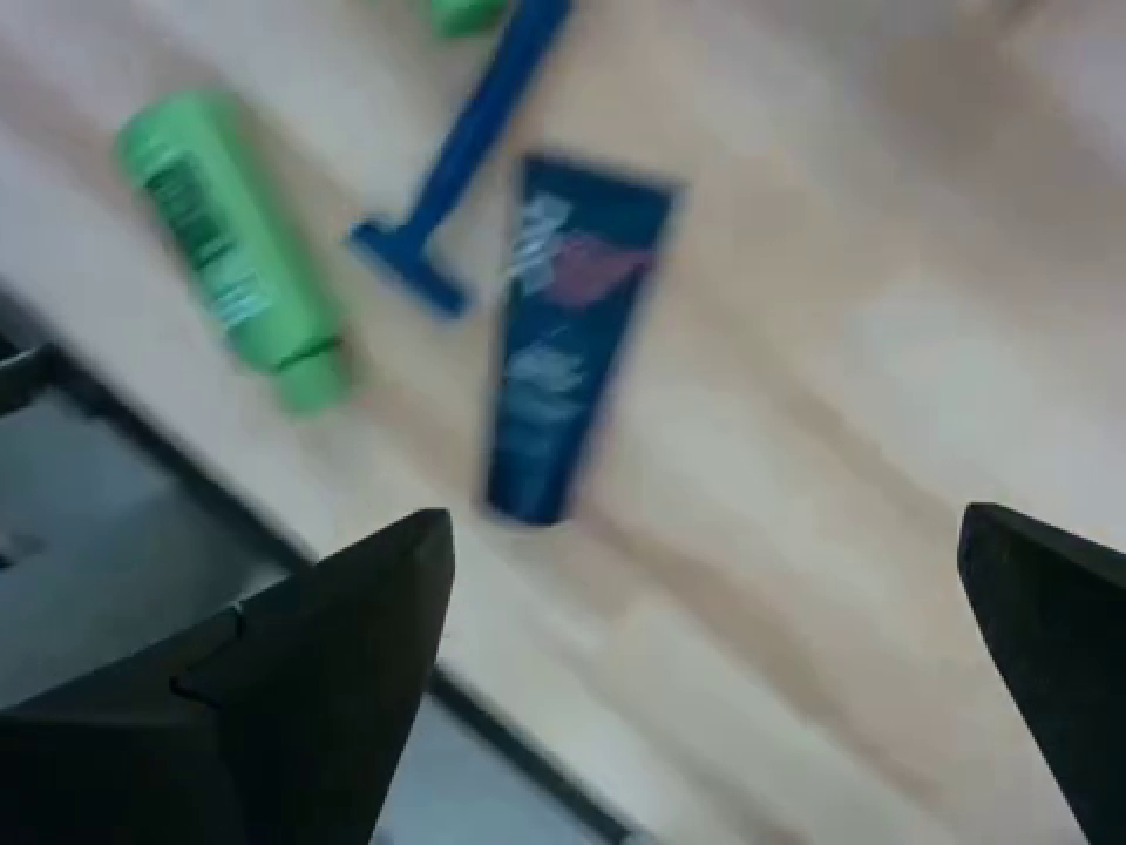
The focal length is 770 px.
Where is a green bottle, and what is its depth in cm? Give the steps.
Position in the image: (235, 247)
Edges: (159, 102), (321, 410)
Size in the image = sqrt((321 - 159)^2 + (410 - 102)^2) = 348 px
Actual size ≈ 9.8 cm
Depth = focal length * actual size / size in the image = 770 * 9.8 / 348 = 21.7 cm
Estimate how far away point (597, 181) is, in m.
0.206
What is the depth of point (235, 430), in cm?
28.7
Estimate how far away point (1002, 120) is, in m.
0.173
